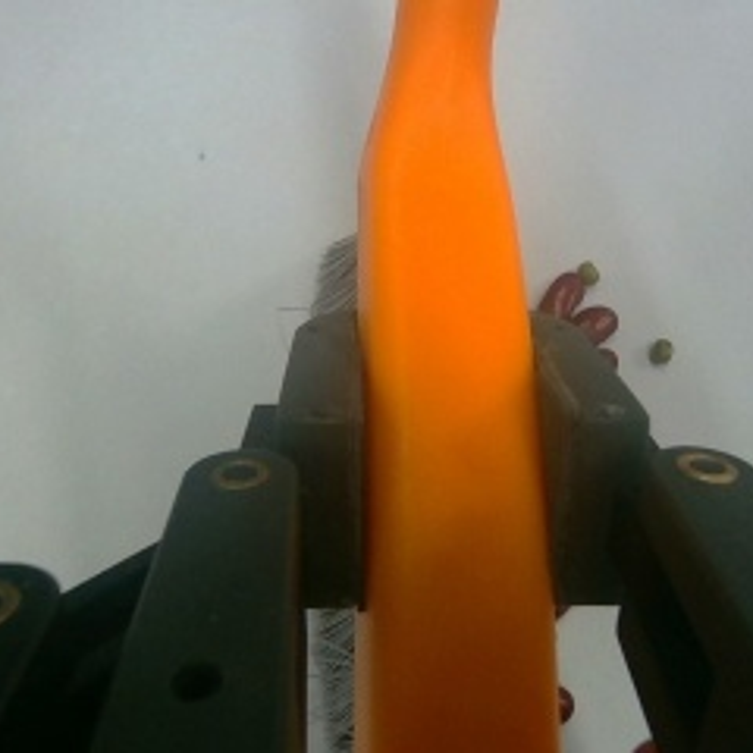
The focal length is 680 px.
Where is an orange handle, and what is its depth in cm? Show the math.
Position in the image: (453, 651)
Edge pixels: (365, 376), (531, 376)
Size in the image = 531 - 365 = 166 px
Real size: about 2.0 cm
Distance from the camera = focal length * real size / size in the image = 680 * 2.0 / 166 = 8.2 cm
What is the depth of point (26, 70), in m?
0.193
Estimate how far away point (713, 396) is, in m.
0.148
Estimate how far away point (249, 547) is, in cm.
6.1
